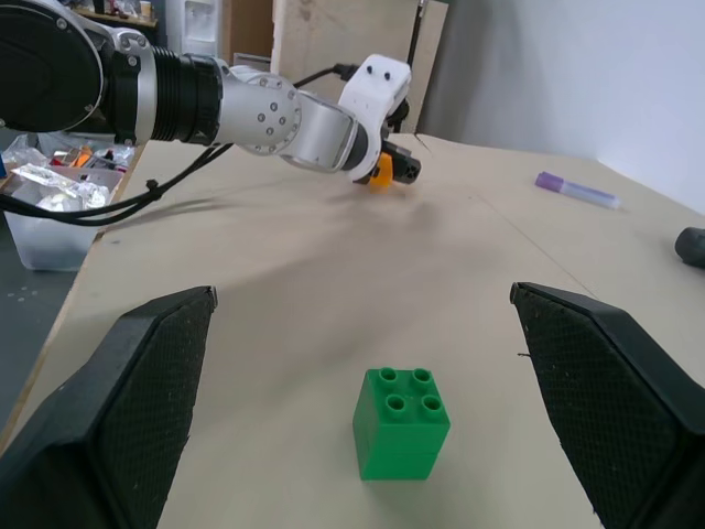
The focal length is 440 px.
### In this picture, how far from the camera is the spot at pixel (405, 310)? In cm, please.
Roughly 30.3 cm.

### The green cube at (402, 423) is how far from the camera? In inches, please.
Around 6.9 in.

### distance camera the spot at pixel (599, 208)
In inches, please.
The spot at pixel (599, 208) sits about 22.7 in away.

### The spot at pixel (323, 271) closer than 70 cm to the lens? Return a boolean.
True

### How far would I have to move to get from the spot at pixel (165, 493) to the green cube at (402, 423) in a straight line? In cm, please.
11.8 cm

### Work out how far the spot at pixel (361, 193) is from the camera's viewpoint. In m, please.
It's roughly 0.472 m from the lens.

